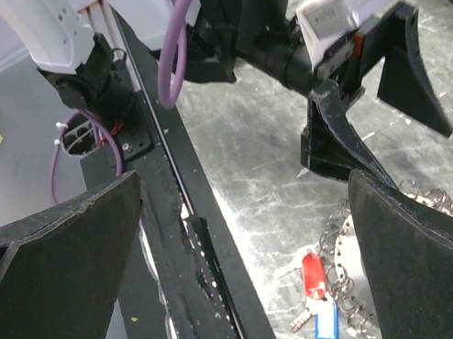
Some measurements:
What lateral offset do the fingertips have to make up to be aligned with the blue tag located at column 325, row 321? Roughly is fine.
right: 8 cm
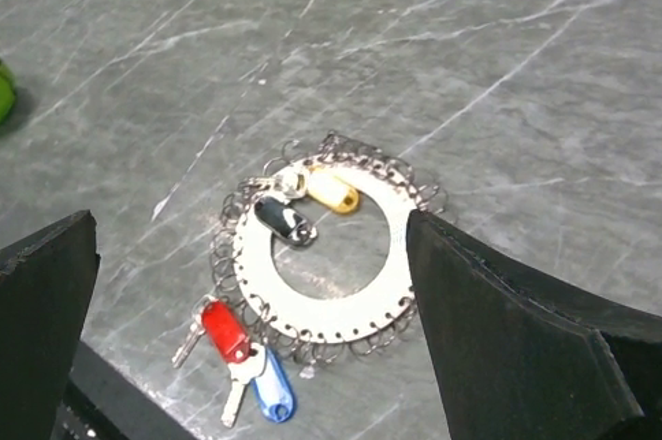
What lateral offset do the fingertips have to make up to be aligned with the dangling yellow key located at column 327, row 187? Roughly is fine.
right: 5 cm
